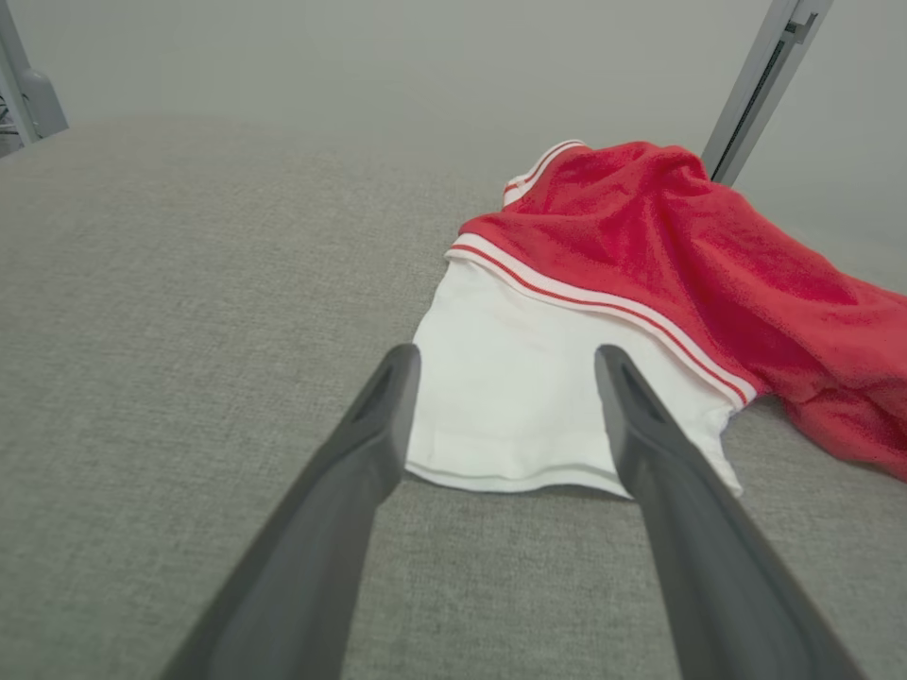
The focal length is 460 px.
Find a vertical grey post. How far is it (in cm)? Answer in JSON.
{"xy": [791, 25], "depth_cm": 54.5}
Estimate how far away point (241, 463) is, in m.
0.152
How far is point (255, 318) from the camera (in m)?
0.197
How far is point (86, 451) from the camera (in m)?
0.145
